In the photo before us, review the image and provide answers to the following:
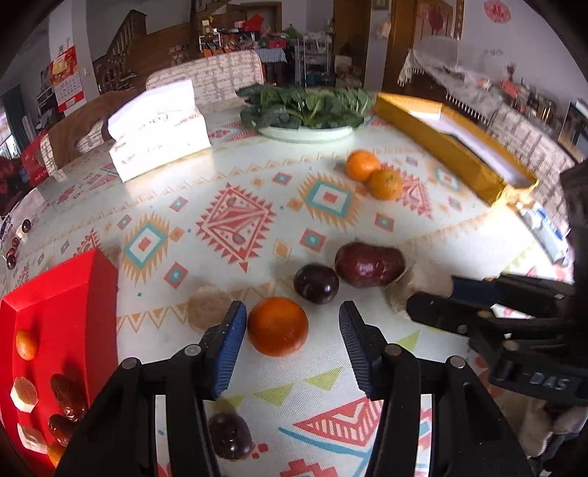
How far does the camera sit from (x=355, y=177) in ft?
0.723

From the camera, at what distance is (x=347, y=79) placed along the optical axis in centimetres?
254.4

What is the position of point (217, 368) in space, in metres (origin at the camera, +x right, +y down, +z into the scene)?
(-0.027, 0.042, 0.067)

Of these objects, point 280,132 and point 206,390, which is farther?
point 280,132

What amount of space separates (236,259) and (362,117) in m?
0.261

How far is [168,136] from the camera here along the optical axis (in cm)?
23.3

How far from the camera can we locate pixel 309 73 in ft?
9.463

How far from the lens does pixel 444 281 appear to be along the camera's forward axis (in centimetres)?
12.2

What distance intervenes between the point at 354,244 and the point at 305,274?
0.040m

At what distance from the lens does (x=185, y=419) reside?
4.2 cm

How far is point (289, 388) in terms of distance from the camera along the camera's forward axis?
113 millimetres

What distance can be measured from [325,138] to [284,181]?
0.107m

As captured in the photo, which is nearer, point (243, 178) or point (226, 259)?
point (226, 259)

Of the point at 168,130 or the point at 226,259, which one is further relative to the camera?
the point at 168,130

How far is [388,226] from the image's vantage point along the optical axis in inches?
7.49

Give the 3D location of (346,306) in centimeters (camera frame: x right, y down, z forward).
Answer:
(2.6, 2.9, 10.8)

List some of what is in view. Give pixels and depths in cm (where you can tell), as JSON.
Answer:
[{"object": "red box", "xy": [55, 294]}, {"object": "tissue pack", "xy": [158, 136], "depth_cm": 22.7}, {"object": "gold box", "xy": [456, 147], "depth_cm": 23.4}, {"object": "dark red fruit", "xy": [369, 265], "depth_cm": 13.5}, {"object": "dark plum", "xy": [316, 283], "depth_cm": 13.4}, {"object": "orange", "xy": [278, 326], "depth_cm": 11.1}]

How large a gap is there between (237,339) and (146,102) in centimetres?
31.6
